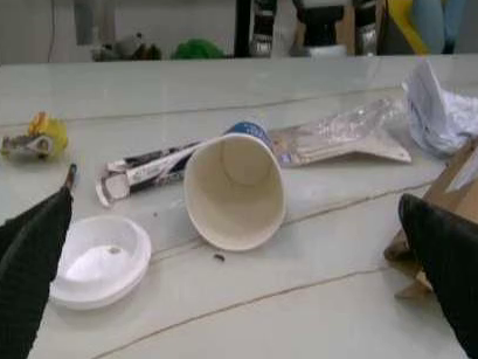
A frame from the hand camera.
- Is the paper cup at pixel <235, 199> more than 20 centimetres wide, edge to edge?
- no
